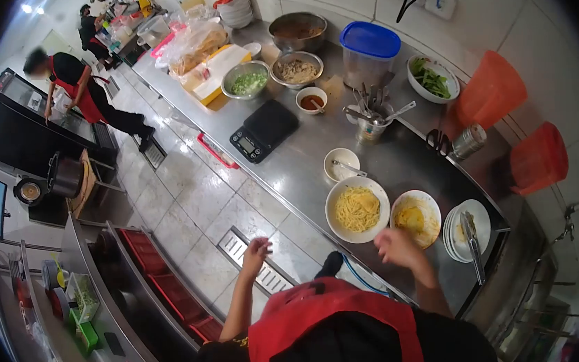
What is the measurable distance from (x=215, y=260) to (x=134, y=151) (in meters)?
1.50

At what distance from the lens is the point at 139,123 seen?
71.28 inches

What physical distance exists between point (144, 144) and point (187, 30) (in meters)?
1.55

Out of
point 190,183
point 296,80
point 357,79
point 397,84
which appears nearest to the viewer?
point 397,84

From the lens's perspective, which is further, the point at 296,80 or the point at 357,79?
the point at 296,80

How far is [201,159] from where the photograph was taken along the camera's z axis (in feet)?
5.43

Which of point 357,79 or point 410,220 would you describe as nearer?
point 410,220

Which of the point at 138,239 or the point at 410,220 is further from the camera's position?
the point at 138,239

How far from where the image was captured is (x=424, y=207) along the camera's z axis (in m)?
0.49

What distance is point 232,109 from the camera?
69.2cm

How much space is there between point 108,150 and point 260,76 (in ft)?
6.98

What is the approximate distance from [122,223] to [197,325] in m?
1.33

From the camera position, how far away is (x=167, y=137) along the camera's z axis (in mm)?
1843

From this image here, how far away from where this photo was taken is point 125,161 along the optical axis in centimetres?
179.8

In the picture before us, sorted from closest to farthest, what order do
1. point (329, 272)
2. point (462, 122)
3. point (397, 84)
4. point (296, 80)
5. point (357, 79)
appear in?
point (462, 122), point (397, 84), point (357, 79), point (296, 80), point (329, 272)

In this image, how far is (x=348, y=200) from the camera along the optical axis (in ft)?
1.67

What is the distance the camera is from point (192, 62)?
0.76 meters

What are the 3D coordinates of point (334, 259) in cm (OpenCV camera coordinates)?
(28.6, 49.5, 126.2)

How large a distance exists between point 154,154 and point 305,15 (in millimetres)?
1808

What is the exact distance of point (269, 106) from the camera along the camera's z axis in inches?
24.70

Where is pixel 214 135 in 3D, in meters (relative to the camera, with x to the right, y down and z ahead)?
(-0.248, -0.152, 0.665)

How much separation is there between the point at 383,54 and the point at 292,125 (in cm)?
34.6

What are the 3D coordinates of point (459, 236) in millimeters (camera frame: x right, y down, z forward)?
(458, 144, 421)
